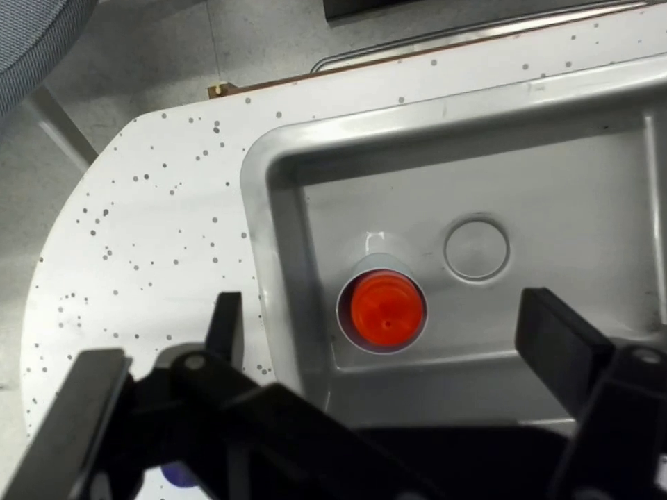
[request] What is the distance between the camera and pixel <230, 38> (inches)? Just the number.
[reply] 32.5
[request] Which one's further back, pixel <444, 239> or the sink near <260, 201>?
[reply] pixel <444, 239>
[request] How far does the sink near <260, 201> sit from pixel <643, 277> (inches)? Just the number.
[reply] 9.1
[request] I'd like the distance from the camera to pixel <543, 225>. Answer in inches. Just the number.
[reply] 12.7
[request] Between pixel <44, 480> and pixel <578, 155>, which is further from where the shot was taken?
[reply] pixel <578, 155>
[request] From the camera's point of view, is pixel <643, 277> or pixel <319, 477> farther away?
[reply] pixel <643, 277>
